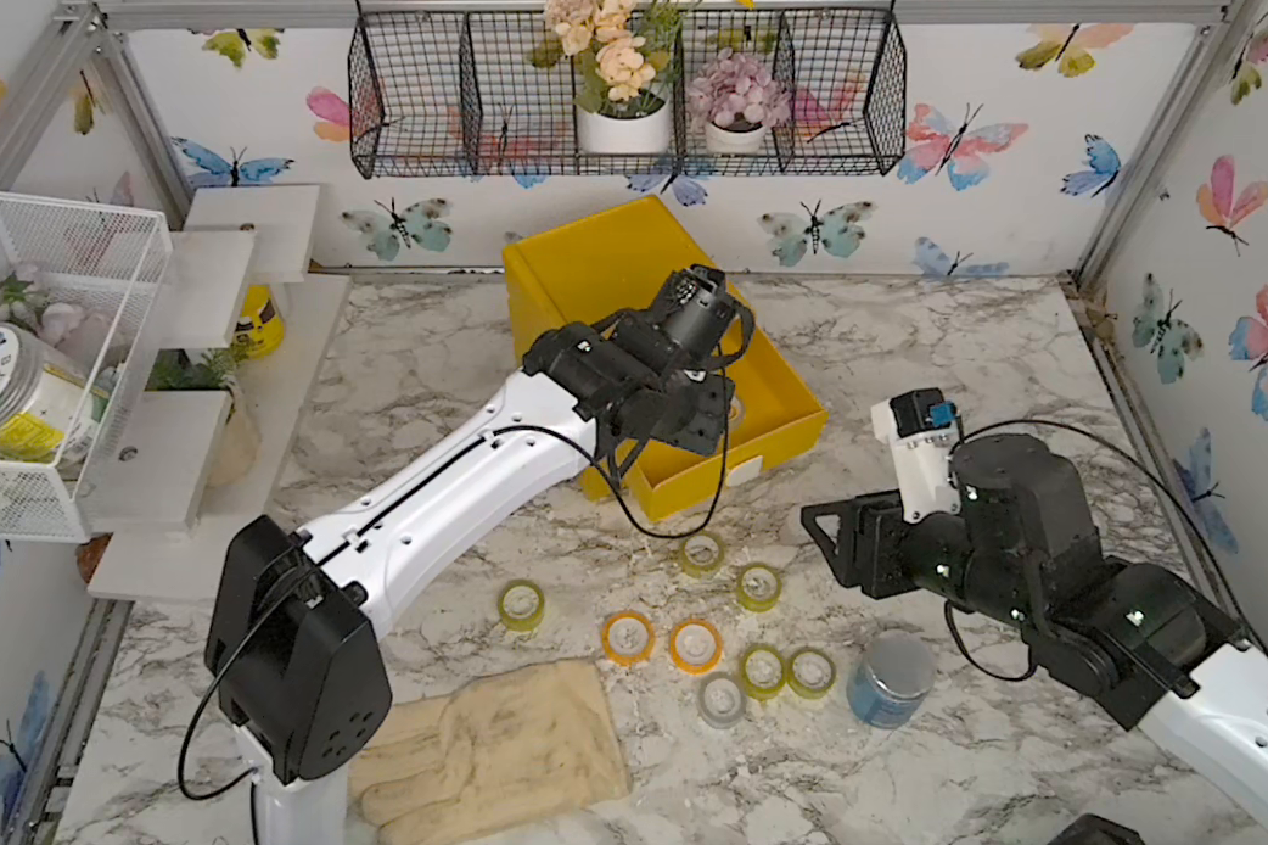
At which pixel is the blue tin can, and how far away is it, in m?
(892, 677), 0.812 m
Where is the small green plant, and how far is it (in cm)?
(173, 368), 98.8 cm
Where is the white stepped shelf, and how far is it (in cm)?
(228, 358), 97.9 cm
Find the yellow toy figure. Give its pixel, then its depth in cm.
(264, 330), 110.1 cm
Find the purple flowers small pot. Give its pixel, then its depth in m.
(734, 98), 0.889 m
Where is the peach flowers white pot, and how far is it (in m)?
(616, 49), 0.822 m
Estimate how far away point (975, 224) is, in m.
1.189
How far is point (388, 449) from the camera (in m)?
1.068
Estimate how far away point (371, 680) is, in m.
0.489
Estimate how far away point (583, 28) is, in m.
0.838
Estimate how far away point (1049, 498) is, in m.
0.534
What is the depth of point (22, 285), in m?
0.768
